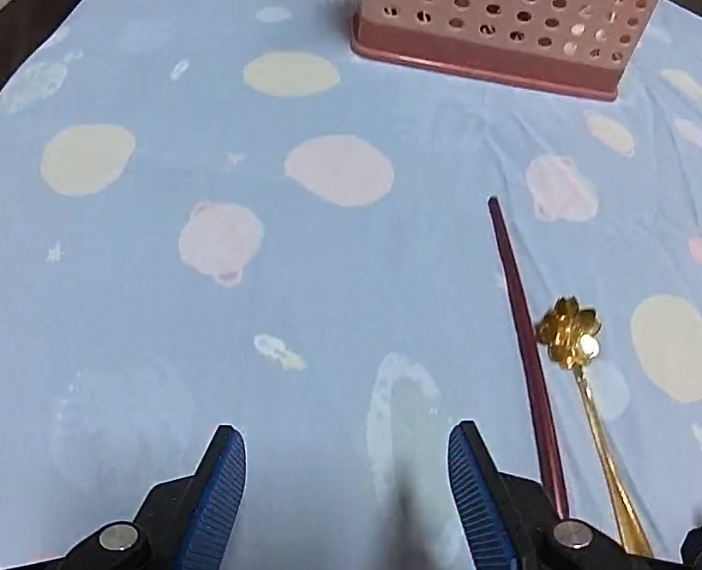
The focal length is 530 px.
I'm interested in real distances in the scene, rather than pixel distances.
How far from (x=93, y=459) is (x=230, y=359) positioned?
5.9cm

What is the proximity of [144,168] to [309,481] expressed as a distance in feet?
0.517

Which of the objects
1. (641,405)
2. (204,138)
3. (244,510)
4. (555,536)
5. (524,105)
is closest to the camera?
(555,536)

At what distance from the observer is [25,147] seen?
22.8 centimetres

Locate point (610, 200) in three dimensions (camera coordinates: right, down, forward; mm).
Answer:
(136, -45, 251)

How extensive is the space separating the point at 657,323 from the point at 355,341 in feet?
0.454

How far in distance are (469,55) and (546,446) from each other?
0.232 m

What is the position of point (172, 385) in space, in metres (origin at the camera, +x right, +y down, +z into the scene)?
(-0.060, 0.034, 0.170)

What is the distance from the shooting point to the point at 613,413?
0.181 metres

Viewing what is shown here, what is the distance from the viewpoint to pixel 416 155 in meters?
0.249

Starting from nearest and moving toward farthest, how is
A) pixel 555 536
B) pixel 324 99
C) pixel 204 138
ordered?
pixel 555 536
pixel 204 138
pixel 324 99

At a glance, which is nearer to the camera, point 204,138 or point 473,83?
point 204,138

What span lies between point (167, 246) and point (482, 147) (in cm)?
16.2

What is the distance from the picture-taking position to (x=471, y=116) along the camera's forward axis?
10.82 inches

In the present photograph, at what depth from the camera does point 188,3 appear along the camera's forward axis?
0.320 m

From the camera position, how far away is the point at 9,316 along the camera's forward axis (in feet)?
0.578

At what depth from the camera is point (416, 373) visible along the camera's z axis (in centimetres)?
18.3

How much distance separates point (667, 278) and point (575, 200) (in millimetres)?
61

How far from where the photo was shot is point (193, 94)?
260 millimetres

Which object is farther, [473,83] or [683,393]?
[473,83]

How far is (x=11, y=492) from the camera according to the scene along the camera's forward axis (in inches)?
5.48

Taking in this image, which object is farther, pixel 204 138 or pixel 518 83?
pixel 518 83

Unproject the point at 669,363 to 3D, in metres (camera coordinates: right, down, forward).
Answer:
(0.138, 0.033, 0.197)
